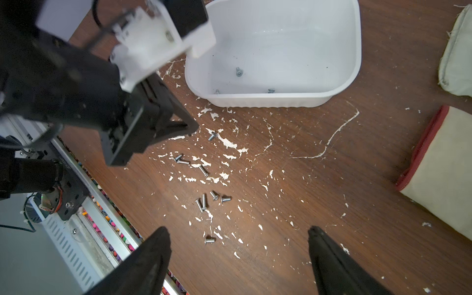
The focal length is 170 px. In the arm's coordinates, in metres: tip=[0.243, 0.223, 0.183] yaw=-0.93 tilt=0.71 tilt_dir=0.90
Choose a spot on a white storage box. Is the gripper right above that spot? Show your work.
White storage box: pixel (255, 101)
Going straight down, the gripper lands at: (261, 202)
Offset right in the picture ~ -0.002 m
Offset up in the picture ~ 0.139 m
Picture right, in the arm's axes = (cos(yaw), sin(yaw)) = (cos(-0.93), sin(-0.93)) = (0.598, -0.802)
Picture up, in the arm's axes = (-sin(yaw), cos(yaw)) = (0.802, 0.598)
Move = offset right * picture right + offset up * picture up = -0.002 * (0.598, -0.802) + 0.139 * (0.802, 0.598) = (0.110, 0.085) m
Target = tip + move = (0.243, 0.223) + (0.110, 0.085) = (0.353, 0.308) m
Length of the move = sqrt(0.110**2 + 0.085**2) = 0.139 m
Lined up (within 0.02 m)? 0.139 >= 0.02, so no
